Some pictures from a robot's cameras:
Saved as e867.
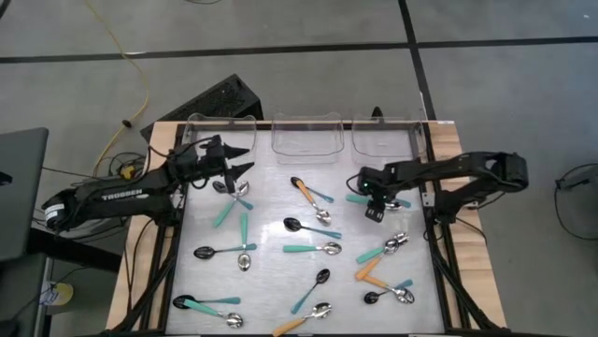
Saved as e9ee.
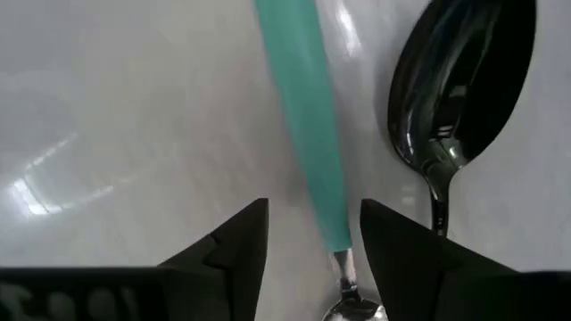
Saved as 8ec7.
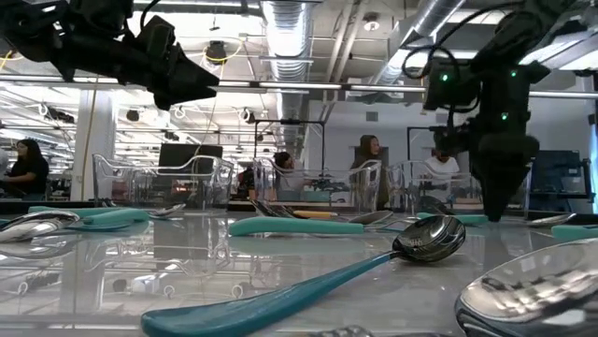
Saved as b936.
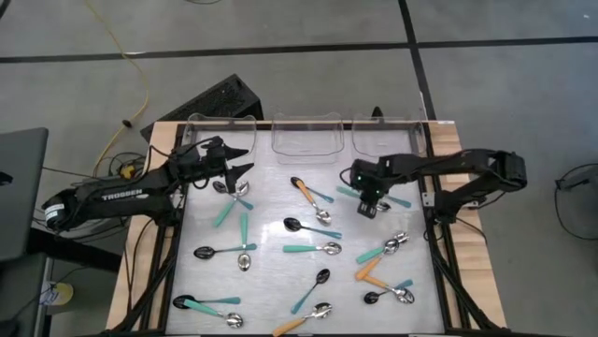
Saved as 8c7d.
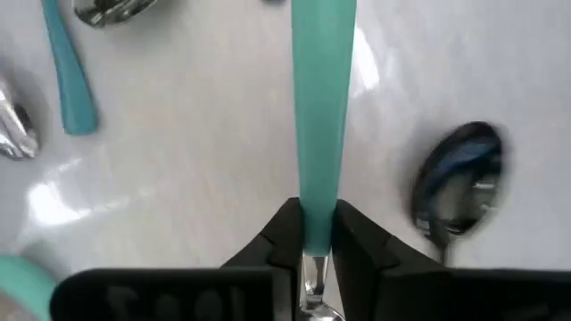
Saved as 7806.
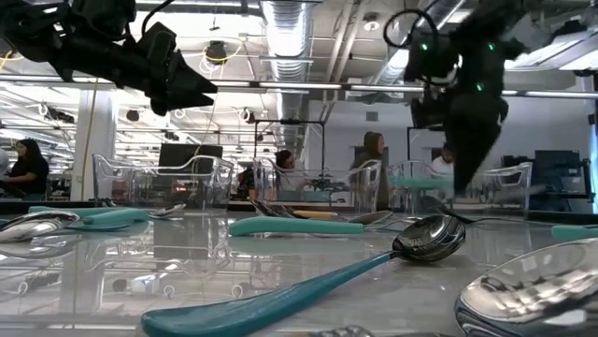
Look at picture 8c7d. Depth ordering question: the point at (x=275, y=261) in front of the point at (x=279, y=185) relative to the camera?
Yes
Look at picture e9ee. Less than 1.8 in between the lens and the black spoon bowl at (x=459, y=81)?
No
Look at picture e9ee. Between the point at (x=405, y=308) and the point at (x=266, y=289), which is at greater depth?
The point at (x=266, y=289) is the more distant one.
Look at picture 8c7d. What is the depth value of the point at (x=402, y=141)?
Looks like 6.0 in.
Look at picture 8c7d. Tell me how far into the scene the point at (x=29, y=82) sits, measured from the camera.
Its depth is about 6.5 in.
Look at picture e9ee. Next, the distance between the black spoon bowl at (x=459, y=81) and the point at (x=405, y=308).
Looks like 2.9 in.
